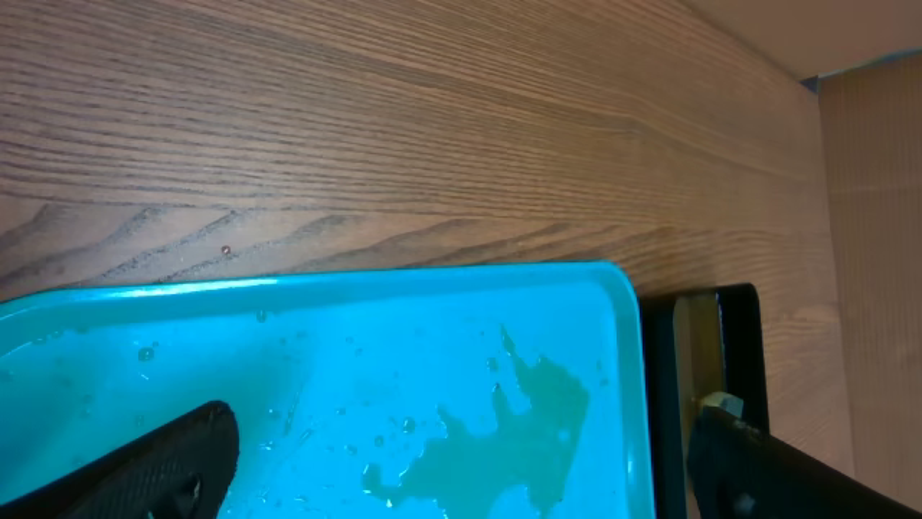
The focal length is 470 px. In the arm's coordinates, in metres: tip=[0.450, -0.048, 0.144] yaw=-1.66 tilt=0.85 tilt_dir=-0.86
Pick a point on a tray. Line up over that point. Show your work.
Tray: at (430, 388)
Going straight down, the gripper lands at: (254, 362)
Error right in the picture: about 0.097 m
Error up in the picture: about -0.019 m
Picture right, in the arm's axes = (cos(yaw), sin(yaw)) = (cos(-1.66), sin(-1.66)) = (-0.089, -0.996)
Picture up, in the arm's axes = (-sin(yaw), cos(yaw)) = (0.996, -0.089)
Move = error right * picture right + error up * picture up = 0.097 * (-0.089, -0.996) + (-0.019) * (0.996, -0.089) = (-0.028, -0.095) m
Goal = tip + move = (0.450, -0.048) + (-0.028, -0.095) = (0.422, -0.143) m
Length of the move = sqrt((-0.028)^2 + (-0.095)^2) = 0.099 m
Lined up before the move (within 0.02 m)? 0.099 >= 0.02, so no
